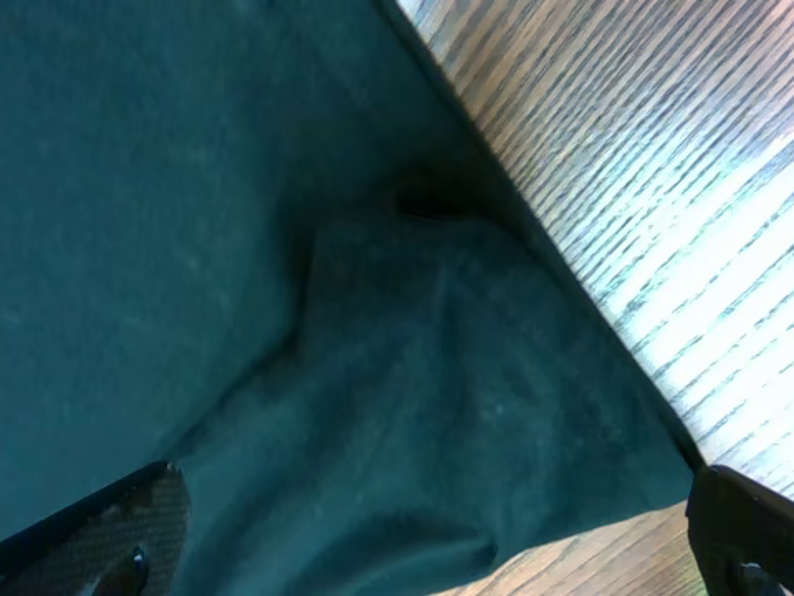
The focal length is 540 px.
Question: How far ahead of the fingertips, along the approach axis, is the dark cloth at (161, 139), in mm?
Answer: 67 mm

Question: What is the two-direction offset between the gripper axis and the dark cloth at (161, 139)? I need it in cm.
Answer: 7.0 cm left, then 5.1 cm up

